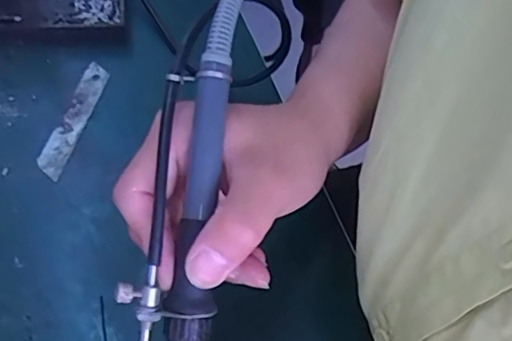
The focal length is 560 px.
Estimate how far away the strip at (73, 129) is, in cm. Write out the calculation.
Endpoints: (102, 67), (45, 173)
Actual size: about 8.1 cm
Apparent size = sqrt((102 - 45)^2 + (173 - 67)^2) = 120 px
Depth = focal length * actual size / apparent size = 560 * 8.1 / 120 = 37.8 cm
